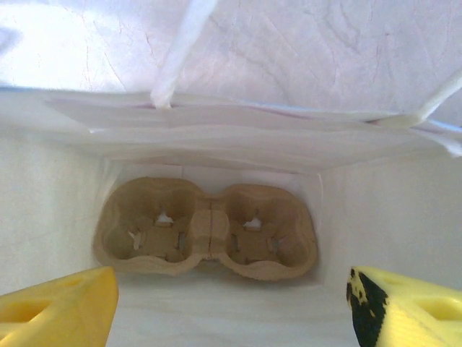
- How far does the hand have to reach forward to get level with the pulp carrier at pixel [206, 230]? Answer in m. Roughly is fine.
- 0.16 m
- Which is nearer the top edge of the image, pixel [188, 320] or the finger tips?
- the finger tips
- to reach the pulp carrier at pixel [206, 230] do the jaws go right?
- nope
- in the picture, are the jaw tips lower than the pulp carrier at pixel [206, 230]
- yep
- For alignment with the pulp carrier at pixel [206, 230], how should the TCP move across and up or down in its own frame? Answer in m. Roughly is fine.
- left: 0.02 m / down: 0.10 m
